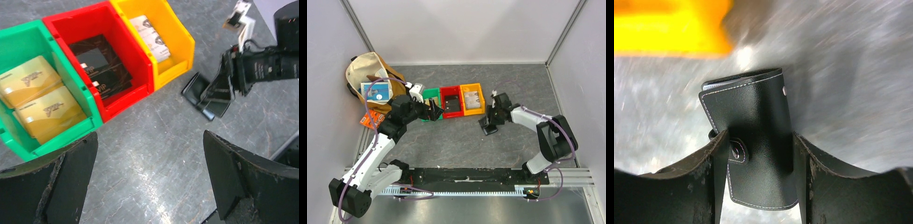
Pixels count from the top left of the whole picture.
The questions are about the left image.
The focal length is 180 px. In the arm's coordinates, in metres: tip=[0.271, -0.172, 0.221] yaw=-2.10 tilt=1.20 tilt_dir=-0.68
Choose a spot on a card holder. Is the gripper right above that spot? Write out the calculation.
Card holder: at (198, 85)
Where the gripper would land: (110, 155)
Offset right in the picture ~ 0.196 m
Offset up in the picture ~ 0.167 m
Picture right, in the arm's axes = (cos(yaw), sin(yaw)) = (cos(-2.10), sin(-2.10)) = (-0.505, -0.863)
Picture up, in the arm's axes = (-sin(yaw), cos(yaw)) = (0.863, -0.505)
Move = offset right * picture right + offset up * picture up = 0.196 * (-0.505, -0.863) + 0.167 * (0.863, -0.505) = (0.045, -0.253) m
New position = tip + move = (0.271, -0.172) + (0.045, -0.253) = (0.316, -0.425) m
Distance to move = sqrt(0.045**2 + (-0.253)**2) = 0.257 m
Lined up (within 0.02 m)? 0.257 >= 0.02, so no
